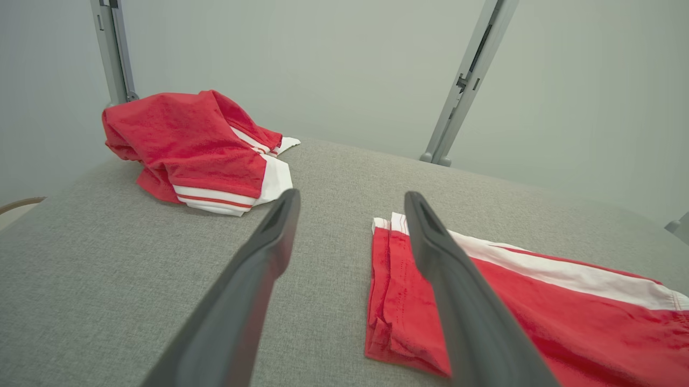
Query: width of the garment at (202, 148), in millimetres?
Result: 121
